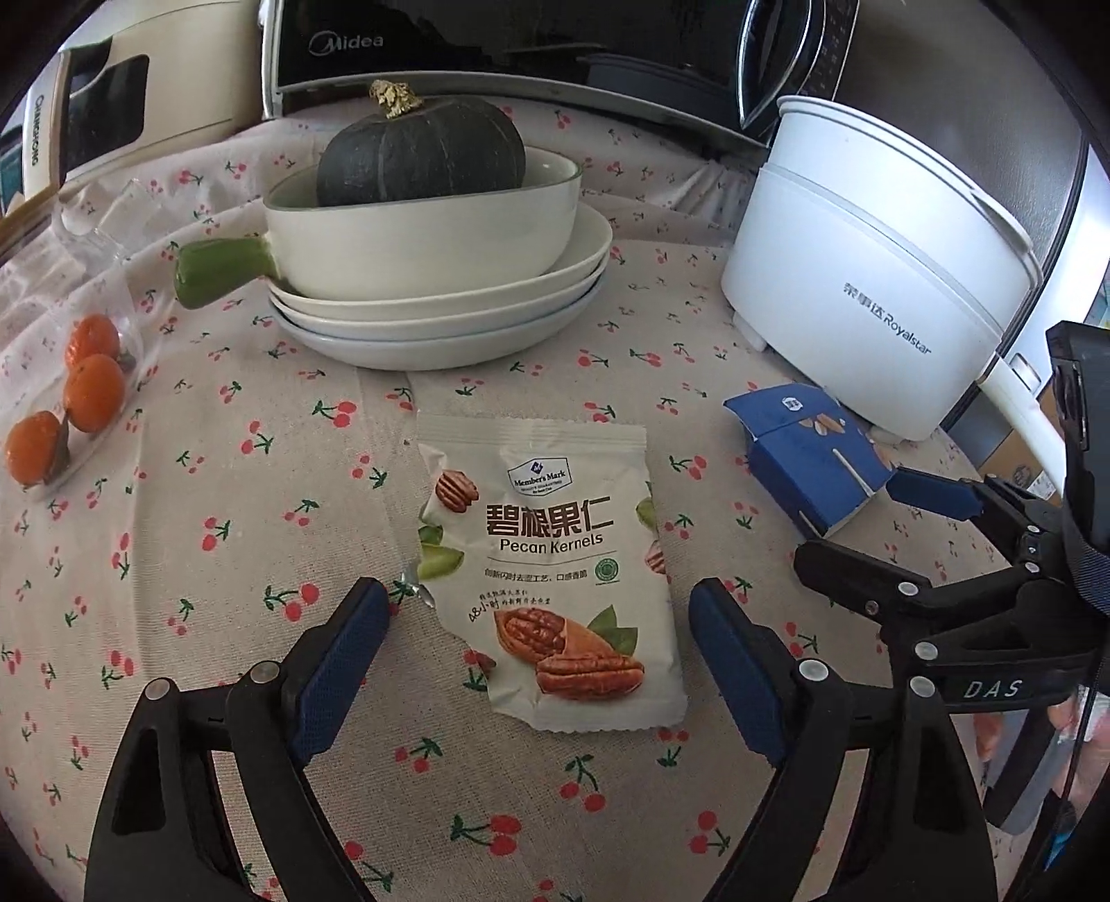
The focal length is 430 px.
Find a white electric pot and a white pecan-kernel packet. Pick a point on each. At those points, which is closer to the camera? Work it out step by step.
White electric pot: pixel (866, 277), depth ≈ 16.3 cm
White pecan-kernel packet: pixel (547, 555), depth ≈ 12.3 cm
Compare the depths: 12.3 < 16.3
Closer: white pecan-kernel packet
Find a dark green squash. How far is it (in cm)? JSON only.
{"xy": [415, 152], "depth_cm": 12.5}
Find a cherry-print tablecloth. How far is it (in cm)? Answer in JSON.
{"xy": [243, 486], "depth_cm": 12.3}
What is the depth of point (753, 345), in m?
0.248
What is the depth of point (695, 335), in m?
0.236
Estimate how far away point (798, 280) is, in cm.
20.0
